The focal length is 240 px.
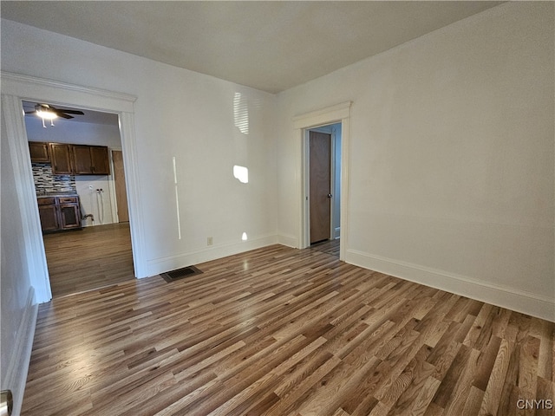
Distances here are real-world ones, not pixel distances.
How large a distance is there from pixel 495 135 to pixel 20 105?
472cm

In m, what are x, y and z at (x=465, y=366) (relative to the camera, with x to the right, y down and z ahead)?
(1.31, 1.11, 1.68)

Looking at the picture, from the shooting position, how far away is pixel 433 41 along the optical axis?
261cm

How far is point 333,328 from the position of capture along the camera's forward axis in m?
2.11

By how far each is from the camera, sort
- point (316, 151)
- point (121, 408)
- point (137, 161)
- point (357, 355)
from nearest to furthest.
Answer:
1. point (121, 408)
2. point (357, 355)
3. point (137, 161)
4. point (316, 151)

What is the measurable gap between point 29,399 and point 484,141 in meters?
4.13

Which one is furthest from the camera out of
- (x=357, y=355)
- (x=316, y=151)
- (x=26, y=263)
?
(x=316, y=151)

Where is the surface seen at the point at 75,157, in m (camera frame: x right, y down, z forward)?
(-5.44, -1.37, 6.48)

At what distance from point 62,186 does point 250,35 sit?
6.93 meters

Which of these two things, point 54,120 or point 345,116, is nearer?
point 345,116

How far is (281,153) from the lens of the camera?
14.9 ft

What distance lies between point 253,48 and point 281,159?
2.00 metres

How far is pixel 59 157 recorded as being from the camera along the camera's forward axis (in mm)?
6254

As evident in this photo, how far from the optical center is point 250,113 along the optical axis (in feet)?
13.7

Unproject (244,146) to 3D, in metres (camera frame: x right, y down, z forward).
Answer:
(-0.58, -1.06, 4.16)

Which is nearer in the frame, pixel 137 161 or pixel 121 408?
pixel 121 408

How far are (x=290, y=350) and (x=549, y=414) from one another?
1506 mm

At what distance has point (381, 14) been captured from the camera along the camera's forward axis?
7.47ft

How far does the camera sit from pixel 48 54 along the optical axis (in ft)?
8.21

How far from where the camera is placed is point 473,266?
2.56 metres

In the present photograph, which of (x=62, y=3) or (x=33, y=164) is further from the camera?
(x=33, y=164)

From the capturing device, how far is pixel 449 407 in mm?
1389

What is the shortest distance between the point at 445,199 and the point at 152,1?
346cm
